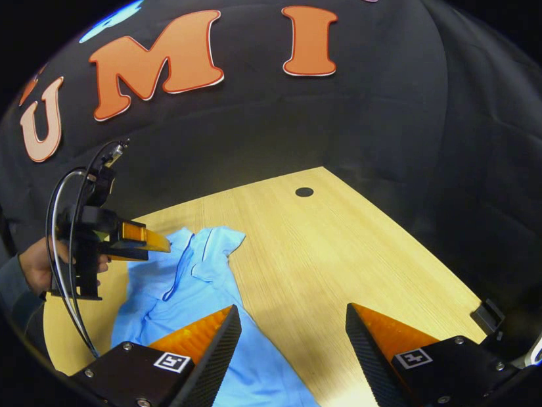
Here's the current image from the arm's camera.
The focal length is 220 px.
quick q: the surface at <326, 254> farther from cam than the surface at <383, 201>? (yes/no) no
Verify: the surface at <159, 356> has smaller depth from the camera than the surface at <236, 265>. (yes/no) yes
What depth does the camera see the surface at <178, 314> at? Maybe 29.4 cm.
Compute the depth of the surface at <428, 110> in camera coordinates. 44.6 cm.
